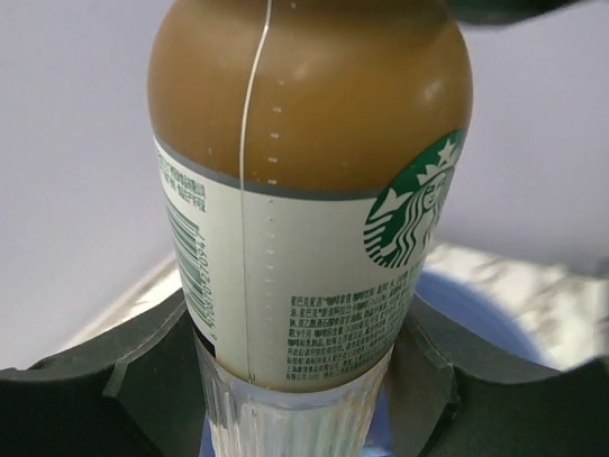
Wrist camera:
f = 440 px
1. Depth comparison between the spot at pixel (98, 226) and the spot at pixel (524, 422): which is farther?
spot at pixel (98, 226)
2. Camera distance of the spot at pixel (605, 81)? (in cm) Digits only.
56.7
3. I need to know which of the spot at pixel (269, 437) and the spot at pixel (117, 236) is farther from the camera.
spot at pixel (117, 236)
